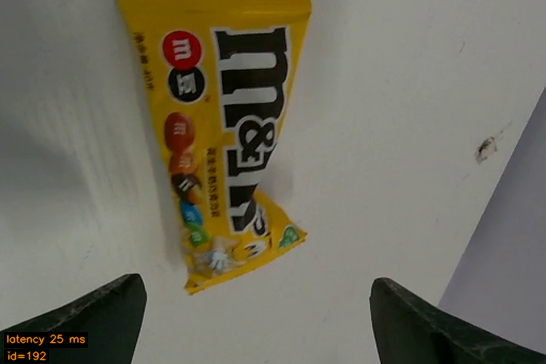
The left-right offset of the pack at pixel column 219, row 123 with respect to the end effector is 0.5 inches to the left.
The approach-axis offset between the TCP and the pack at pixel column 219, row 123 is 1.7 inches.
